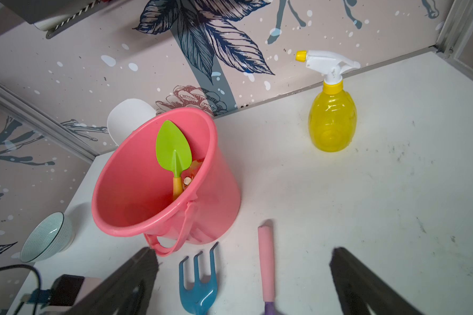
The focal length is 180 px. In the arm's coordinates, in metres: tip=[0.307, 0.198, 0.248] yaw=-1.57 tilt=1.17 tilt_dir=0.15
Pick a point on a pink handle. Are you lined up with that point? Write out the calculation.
Pink handle: at (265, 232)
Spot straight below the gripper: (294, 292)
Offset right in the image: about -0.035 m
Offset up in the image: about 0.078 m
Image right, in the arm's axes = (cos(yaw), sin(yaw)) = (cos(-1.57), sin(-1.57)) = (0.001, -1.000)
Image up, in the arm's axes = (-sin(yaw), cos(yaw)) = (1.000, 0.001)
Move = offset right * image right + offset up * image up = -0.035 * (0.001, -1.000) + 0.078 * (1.000, 0.001) = (0.078, 0.035) m
Goal = tip + move = (0.307, 0.198) + (0.078, 0.035) = (0.385, 0.233) m
Length of the move = sqrt(0.078^2 + 0.035^2) = 0.085 m
Lined up (within 0.02 m)? 0.085 >= 0.02, so no
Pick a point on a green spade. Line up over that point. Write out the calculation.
Green spade: at (173, 147)
Spot straight below the gripper: (294, 292)
Offset right in the image: about -0.196 m
Offset up in the image: about 0.220 m
Image right, in the arm's axes = (cos(yaw), sin(yaw)) = (cos(-1.57), sin(-1.57)) = (0.001, -1.000)
Image up, in the arm's axes = (-sin(yaw), cos(yaw)) = (1.000, 0.001)
Move = offset right * image right + offset up * image up = -0.196 * (0.001, -1.000) + 0.220 * (1.000, 0.001) = (0.220, 0.196) m
Goal = tip + move = (0.307, 0.198) + (0.220, 0.196) = (0.527, 0.394) m
Length of the move = sqrt(0.220^2 + 0.196^2) = 0.295 m
Already lined up (within 0.02 m)? 0.295 >= 0.02, so no
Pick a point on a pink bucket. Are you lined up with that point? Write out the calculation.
Pink bucket: at (132, 208)
Spot straight below the gripper: (294, 292)
Offset right in the image: about -0.241 m
Offset up in the image: about 0.103 m
Image right, in the arm's axes = (cos(yaw), sin(yaw)) = (cos(-1.57), sin(-1.57)) = (0.001, -1.000)
Image up, in the arm's axes = (-sin(yaw), cos(yaw)) = (1.000, 0.001)
Move = offset right * image right + offset up * image up = -0.241 * (0.001, -1.000) + 0.103 * (1.000, 0.001) = (0.103, 0.241) m
Goal = tip + move = (0.307, 0.198) + (0.103, 0.241) = (0.410, 0.439) m
Length of the move = sqrt(0.103^2 + 0.241^2) = 0.262 m
Lined up (within 0.02 m)? 0.262 >= 0.02, so no
